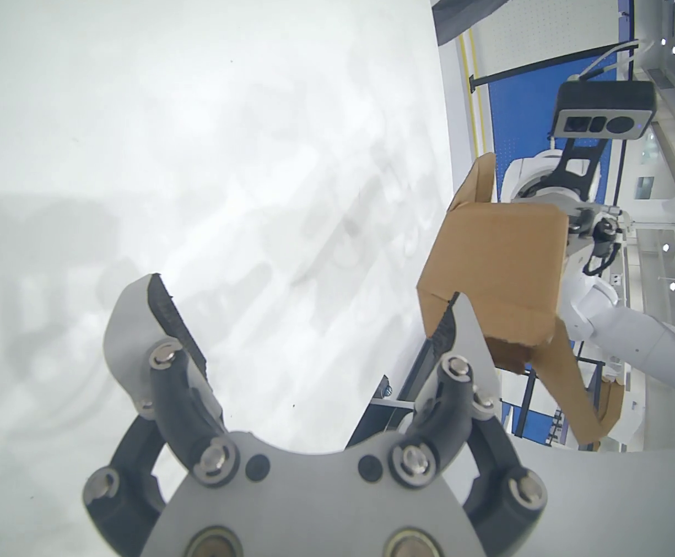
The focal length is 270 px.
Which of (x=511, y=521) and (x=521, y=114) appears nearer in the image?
(x=511, y=521)

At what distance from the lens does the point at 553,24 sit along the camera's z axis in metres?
1.865

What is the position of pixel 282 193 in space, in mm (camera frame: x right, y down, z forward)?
(-50, -78, 239)

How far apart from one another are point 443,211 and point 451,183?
74 millimetres

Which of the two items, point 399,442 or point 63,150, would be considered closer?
point 399,442

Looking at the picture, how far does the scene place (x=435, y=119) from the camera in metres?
0.489

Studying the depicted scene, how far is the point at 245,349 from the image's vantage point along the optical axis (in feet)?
0.742

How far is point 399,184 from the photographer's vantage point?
41.3 cm

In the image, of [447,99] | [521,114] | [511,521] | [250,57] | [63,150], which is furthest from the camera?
[521,114]

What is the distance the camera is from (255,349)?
23.5cm

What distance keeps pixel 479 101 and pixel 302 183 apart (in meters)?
3.105

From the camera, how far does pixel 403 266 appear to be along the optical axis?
0.467 meters

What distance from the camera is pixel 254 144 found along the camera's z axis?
21.0 centimetres

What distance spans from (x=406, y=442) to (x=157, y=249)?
0.578 ft

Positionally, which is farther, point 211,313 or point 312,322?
point 312,322

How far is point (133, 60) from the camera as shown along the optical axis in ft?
0.450

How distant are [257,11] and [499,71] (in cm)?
305.3

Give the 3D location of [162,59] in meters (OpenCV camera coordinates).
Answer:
(-0.109, -0.138, 0.150)

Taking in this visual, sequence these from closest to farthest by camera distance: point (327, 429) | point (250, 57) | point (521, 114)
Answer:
point (250, 57) < point (327, 429) < point (521, 114)

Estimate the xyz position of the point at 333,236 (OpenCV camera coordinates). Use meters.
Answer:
(-0.005, -0.049, 0.305)

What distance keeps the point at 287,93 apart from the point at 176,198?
14.2 centimetres

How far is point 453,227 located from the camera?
21.5cm

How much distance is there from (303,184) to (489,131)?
3.093 metres
